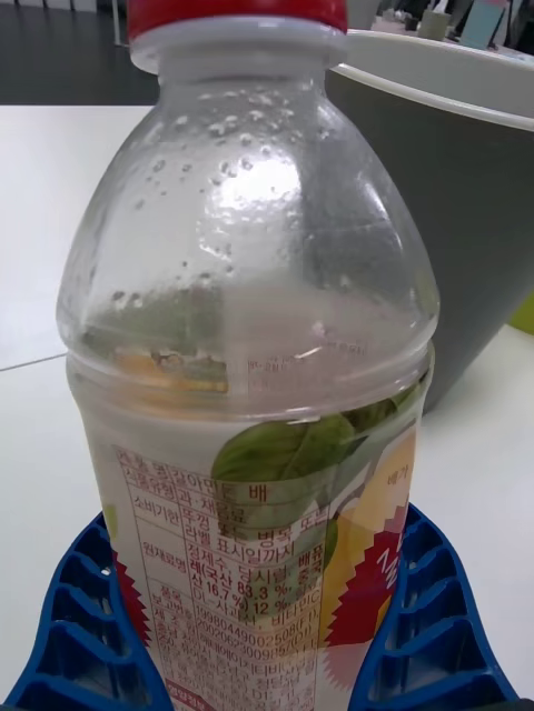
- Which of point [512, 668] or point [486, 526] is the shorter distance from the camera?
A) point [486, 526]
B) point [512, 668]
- B
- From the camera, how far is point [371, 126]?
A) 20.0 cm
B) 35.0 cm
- A
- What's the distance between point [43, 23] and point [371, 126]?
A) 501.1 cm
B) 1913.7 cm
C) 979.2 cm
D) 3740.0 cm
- A
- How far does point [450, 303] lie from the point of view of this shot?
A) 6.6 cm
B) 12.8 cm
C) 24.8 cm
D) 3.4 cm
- C
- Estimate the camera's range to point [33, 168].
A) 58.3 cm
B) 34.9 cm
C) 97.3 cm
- A
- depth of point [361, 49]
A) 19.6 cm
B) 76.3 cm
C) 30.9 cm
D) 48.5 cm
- C
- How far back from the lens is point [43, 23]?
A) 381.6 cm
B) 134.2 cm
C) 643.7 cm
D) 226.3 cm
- A
